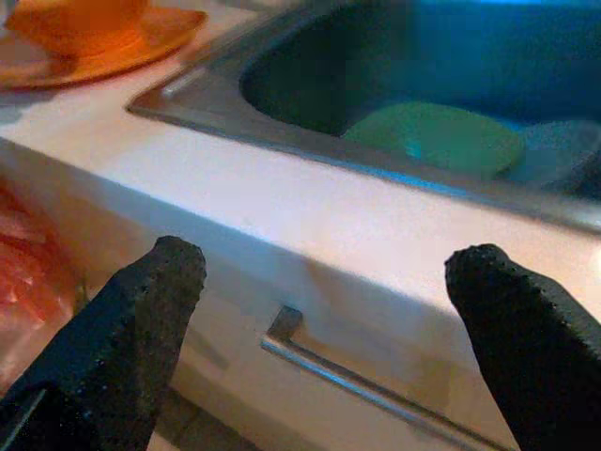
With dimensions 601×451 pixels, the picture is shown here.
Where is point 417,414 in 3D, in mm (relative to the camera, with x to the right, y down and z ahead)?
(59, 97, 189)

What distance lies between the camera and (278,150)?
8.90 inches

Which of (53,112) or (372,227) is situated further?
(53,112)

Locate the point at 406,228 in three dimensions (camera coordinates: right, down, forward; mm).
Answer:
(48, 3, 172)

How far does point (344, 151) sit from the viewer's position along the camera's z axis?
21.5cm

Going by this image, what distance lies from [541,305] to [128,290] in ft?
0.249

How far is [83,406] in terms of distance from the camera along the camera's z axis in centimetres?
5.3

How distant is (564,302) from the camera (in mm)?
68

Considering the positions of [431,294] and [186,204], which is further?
[186,204]

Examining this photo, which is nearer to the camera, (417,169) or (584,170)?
(417,169)

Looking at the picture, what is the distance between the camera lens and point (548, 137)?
0.393 m

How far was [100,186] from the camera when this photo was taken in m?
0.236

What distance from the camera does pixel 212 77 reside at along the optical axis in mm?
311

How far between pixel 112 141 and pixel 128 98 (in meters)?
0.062

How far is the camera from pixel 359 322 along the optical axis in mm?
180

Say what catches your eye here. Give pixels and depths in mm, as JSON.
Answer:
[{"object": "drawer handle", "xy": [358, 381], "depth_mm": 206}]

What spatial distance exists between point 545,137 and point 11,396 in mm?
470

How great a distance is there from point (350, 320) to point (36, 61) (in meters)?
0.389
